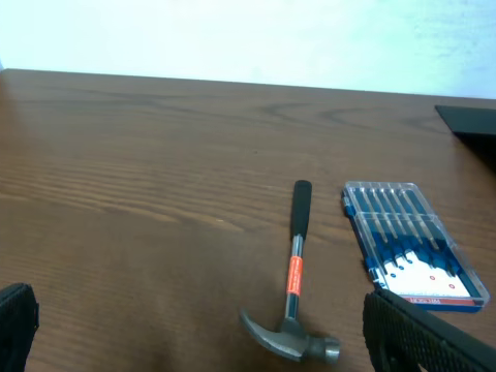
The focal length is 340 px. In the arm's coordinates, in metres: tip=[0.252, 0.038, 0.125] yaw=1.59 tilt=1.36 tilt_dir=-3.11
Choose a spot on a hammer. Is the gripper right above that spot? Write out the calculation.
Hammer: at (289, 342)
Spot straight below the gripper: below the picture
Offset right in the picture ≈ 0.054 m
Offset up in the picture ≈ 0.051 m
Picture right, in the arm's axes = (cos(yaw), sin(yaw)) = (cos(1.59), sin(1.59)) = (-0.019, 1.000)
Picture up, in the arm's axes = (-sin(yaw), cos(yaw)) = (-1.000, -0.019)
Move = offset right × picture right + offset up × picture up = 0.054 × (-0.019, 1.000) + 0.051 × (-1.000, -0.019) = (-0.052, 0.053) m
Goal = tip + move = (0.252, 0.038) + (-0.052, 0.053) = (0.200, 0.091) m
Length of the move = √((-0.052)² + 0.053²) = 0.074 m
Lined up (within 0.02 m)? 0.074 ≥ 0.02, so no
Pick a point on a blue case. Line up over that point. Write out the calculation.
Blue case: at (416, 262)
Spot straight below the gripper: below the picture
Offset right in the picture ≈ 0.169 m
Offset up in the picture ≈ 0.119 m
Picture right, in the arm's axes = (cos(yaw), sin(yaw)) = (cos(1.59), sin(1.59)) = (-0.019, 1.000)
Picture up, in the arm's axes = (-sin(yaw), cos(yaw)) = (-1.000, -0.019)
Move = offset right × picture right + offset up × picture up = 0.169 × (-0.019, 1.000) + 0.119 × (-1.000, -0.019) = (-0.122, 0.167) m
Goal = tip + move = (0.252, 0.038) + (-0.122, 0.167) = (0.130, 0.205) m
Length of the move = √((-0.122)² + 0.167²) = 0.207 m
Lined up before the move (within 0.02 m)? 0.207 ≥ 0.02, so no
